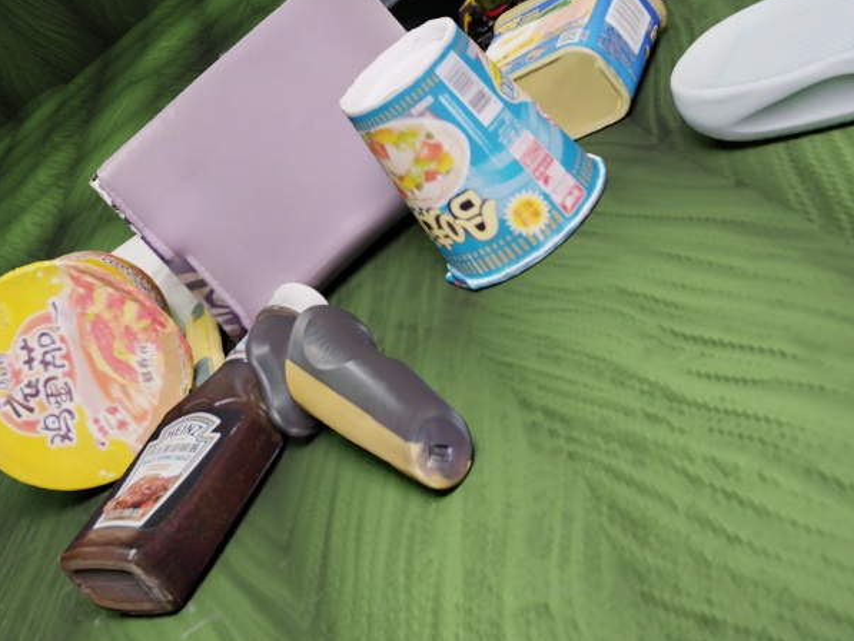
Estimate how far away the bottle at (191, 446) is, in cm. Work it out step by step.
Opposite edges: (325, 300), (91, 602)
Real span across the line of sight ≈ 19.5 cm
Span in the image = √((325 - 91)² + (602 - 300)²) = 382 px
Focal length ≈ 1310 px
Depth = focal length × real span / span in the image = 1310 × 19.5 / 382 = 66.9 cm
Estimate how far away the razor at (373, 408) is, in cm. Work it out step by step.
Opposite edges: (261, 313), (450, 490)
Real span across the line of sight ≈ 11.6 cm
Span in the image = √((450 - 261)² + (490 - 313)²) = 259 px
Depth = focal length × real span / span in the image = 1310 × 11.6 / 259 = 58.7 cm
